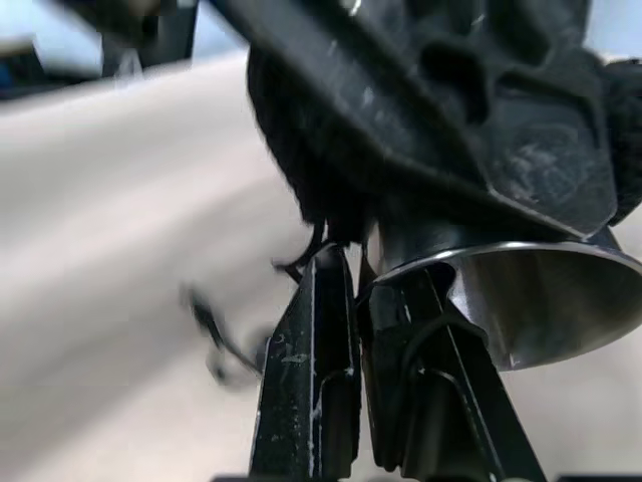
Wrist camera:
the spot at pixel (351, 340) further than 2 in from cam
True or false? true
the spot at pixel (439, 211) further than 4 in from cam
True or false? false
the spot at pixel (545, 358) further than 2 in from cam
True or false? true
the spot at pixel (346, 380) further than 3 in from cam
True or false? false
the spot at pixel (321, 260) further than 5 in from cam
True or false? false
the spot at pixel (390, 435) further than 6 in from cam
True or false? false
